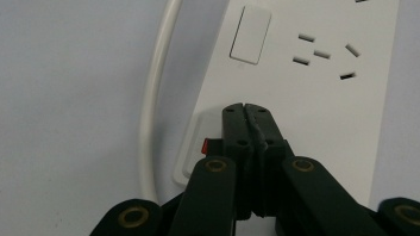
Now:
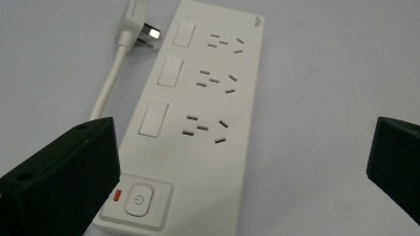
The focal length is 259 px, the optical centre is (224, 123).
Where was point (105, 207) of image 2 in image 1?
[189, 162]
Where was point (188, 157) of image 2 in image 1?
[302, 97]
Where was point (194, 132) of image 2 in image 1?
[310, 61]
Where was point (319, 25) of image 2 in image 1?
out of view
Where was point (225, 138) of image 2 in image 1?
[355, 73]
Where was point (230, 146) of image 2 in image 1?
[362, 84]
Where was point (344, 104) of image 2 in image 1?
out of view
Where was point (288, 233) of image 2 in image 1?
hidden
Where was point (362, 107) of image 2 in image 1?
out of view
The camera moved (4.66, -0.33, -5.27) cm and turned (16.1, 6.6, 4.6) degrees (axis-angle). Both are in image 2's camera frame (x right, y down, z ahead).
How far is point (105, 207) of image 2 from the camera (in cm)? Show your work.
Match in image 1: (189, 162)
Lens distortion: small
With the camera's turn undone = (189, 162) rotated by (-16.1, -6.6, -4.6) degrees = (160, 248)
Parallax in x = 160 − 105 = 55 px
Pixels from centre = 160 − 224 = -64 px
Depth = (focal length × move right − pixels from centre × move ahead) ÷ parallax = (259 × 4.66 − (-64) × (-5.27)) ÷ 55 = (1206.94 − 337.28) ÷ 55 = 869.66 ÷ 55 = 15.8 cm
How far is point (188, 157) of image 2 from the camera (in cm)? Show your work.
Match in image 1: (302, 97)
Lens distortion: small
With the camera's turn undone = (302, 97) rotated by (-16.1, -6.6, -4.6) degrees = (271, 165)
Parallax in x = 271 − 188 = 83 px
Pixels from centre = 271 − 224 = 47 px
Depth = (focal length × move right − pixels from centre × move ahead) ÷ parallax = (259 × 4.66 − 47 × (-5.27)) ÷ 83 = (1206.94 − (-247.69)) ÷ 83 = 1454.63 ÷ 83 = 17.5 cm
